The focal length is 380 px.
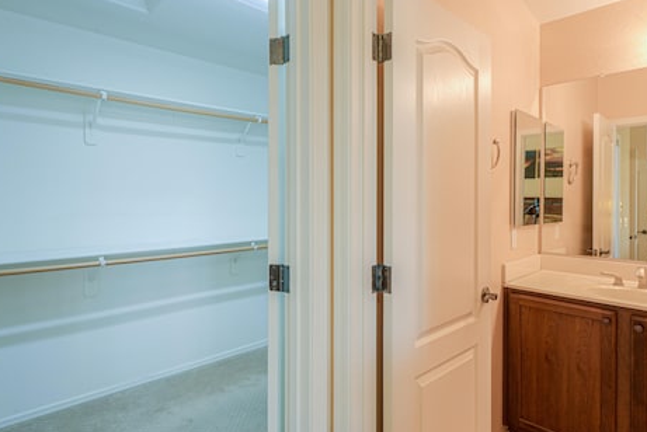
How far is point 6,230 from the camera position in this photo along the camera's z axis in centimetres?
226

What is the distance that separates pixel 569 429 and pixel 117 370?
281 centimetres

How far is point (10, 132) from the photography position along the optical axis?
7.33 feet

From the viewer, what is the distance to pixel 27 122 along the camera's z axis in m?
2.28

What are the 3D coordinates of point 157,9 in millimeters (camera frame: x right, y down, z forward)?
(-977, -1222, 2177)

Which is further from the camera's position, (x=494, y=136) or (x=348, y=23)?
(x=494, y=136)

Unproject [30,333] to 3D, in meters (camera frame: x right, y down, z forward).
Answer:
(-1.84, 0.73, 2.40)

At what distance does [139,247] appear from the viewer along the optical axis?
2.70 metres

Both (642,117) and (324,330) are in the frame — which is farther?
(642,117)

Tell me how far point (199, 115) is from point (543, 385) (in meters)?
2.88

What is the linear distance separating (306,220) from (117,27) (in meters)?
2.16

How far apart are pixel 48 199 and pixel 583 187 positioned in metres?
3.37

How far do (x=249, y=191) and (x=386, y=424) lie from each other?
98.2 inches

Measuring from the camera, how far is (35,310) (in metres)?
2.42

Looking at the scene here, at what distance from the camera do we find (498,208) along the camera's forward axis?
2115 mm

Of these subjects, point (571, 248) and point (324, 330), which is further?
point (571, 248)

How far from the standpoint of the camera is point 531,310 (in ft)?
6.89

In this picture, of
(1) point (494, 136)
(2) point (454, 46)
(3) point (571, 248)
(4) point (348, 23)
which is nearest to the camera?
(4) point (348, 23)

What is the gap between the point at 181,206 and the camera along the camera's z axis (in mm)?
3023

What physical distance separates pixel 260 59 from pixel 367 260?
2.39m

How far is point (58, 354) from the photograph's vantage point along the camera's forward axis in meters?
2.51

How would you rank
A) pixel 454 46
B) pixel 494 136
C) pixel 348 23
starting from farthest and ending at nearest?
pixel 494 136 → pixel 454 46 → pixel 348 23

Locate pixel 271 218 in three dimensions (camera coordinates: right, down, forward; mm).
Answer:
(-177, 5, 1288)
